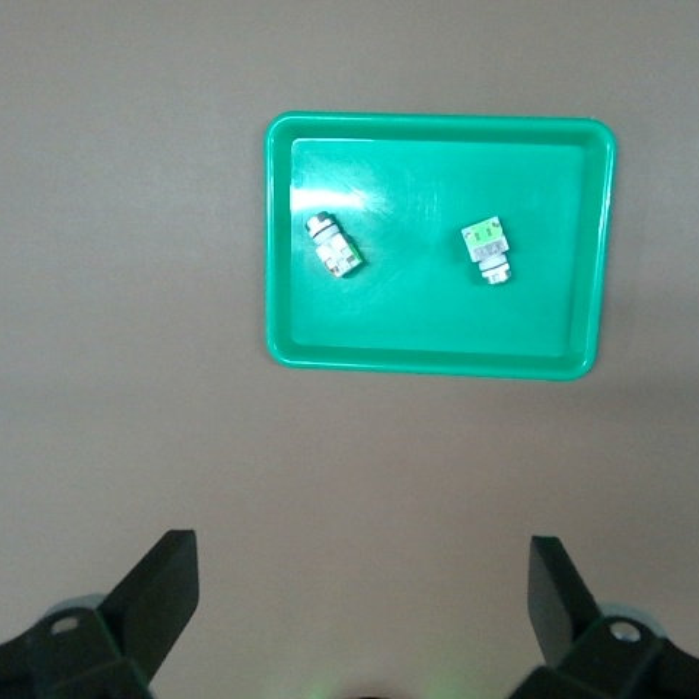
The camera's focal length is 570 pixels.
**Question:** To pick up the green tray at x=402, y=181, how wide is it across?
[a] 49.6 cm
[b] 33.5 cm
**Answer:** [b]

